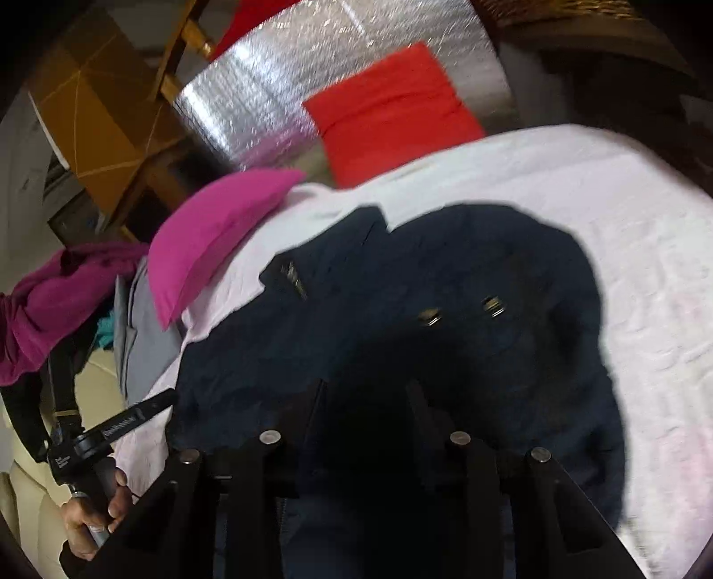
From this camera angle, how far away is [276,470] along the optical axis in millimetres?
65

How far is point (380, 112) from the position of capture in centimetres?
54.5

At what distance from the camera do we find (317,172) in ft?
2.740

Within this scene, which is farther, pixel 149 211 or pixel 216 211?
pixel 149 211

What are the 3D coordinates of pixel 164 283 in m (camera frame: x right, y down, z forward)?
(-0.392, -0.061, 0.441)

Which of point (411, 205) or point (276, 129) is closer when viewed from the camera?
point (411, 205)

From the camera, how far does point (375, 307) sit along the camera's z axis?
204mm

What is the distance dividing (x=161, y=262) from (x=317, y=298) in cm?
43.1

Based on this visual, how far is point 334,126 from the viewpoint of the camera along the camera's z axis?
0.613m

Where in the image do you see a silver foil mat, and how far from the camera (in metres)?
(276, 89), 0.600 metres

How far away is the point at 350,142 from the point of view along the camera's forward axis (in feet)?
1.939

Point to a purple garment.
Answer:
(53, 303)

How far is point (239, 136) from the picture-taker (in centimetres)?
71.0

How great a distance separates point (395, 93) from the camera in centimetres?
52.0

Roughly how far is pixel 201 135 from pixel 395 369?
39.39 inches

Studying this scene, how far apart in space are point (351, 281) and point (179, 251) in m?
0.401

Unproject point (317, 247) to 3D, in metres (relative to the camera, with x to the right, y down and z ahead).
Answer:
(-0.051, -0.076, 0.306)

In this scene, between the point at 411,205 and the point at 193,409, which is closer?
the point at 193,409

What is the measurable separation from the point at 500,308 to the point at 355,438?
0.382 ft
